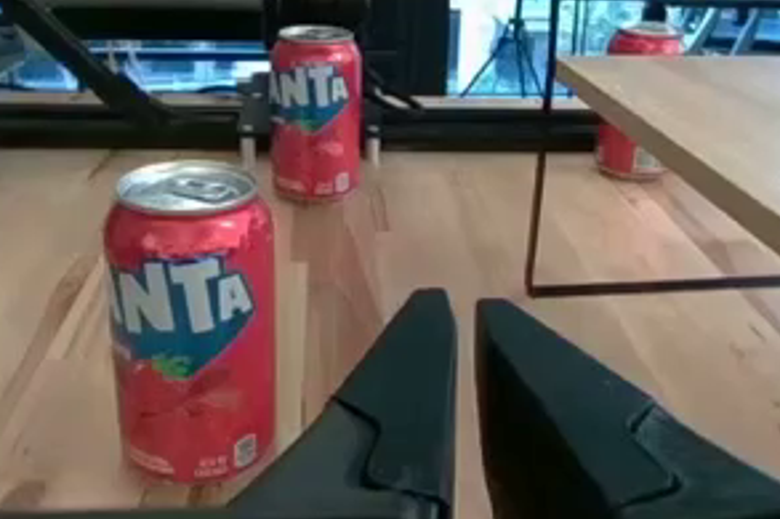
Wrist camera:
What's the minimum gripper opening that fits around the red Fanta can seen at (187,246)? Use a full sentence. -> The real width of the red Fanta can seen at (187,246) is roughly 6.1 centimeters.
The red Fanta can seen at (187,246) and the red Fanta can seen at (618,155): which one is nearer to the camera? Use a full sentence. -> Out of the red Fanta can seen at (187,246) and the red Fanta can seen at (618,155), closest to the camera is the red Fanta can seen at (187,246).
